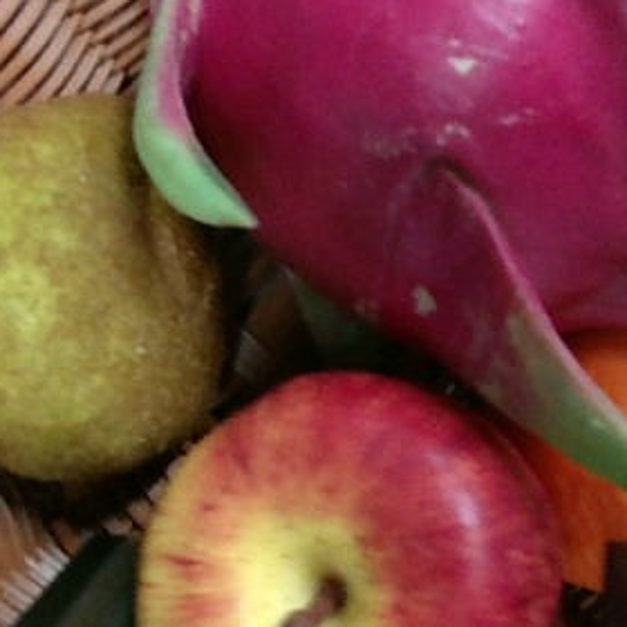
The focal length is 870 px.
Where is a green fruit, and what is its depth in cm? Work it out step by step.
Position in the image: (68, 287)
Edge pixels: (26, 106), (110, 470)
Size in pixels = √((110 - 26)² + (470 - 106)²) = 374 px
Actual size ≈ 6.3 cm
Depth = focal length · actual size / size in pixels = 870 · 6.3 / 374 = 14.7 cm
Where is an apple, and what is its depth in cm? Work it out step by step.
Position in the image: (345, 605)
Edge pixels: (139, 584), (560, 584)
Size in pixels = 560 - 139 = 421 px
Actual size ≈ 6.9 cm
Depth = focal length · actual size / size in pixels = 870 · 6.9 / 421 = 14.3 cm
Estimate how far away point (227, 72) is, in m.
0.139
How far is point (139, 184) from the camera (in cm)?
14.7
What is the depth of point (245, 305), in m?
0.199
